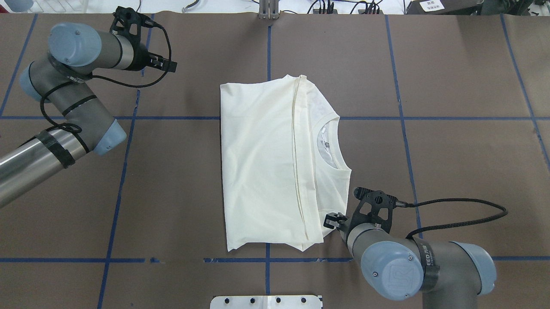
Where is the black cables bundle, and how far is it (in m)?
(371, 7), 1.123 m
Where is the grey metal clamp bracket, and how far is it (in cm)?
(268, 9), 99.1 cm
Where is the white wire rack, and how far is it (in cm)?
(38, 6), 115.8 cm
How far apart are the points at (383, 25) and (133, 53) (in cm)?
80.1
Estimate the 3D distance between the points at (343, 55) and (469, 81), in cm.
40.3
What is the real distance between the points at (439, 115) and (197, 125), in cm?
72.6
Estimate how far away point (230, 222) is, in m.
0.77
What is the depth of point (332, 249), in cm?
76.6
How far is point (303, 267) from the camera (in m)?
0.75
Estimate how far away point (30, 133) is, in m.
0.87
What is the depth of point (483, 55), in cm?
98.3
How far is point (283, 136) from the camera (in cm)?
87.1
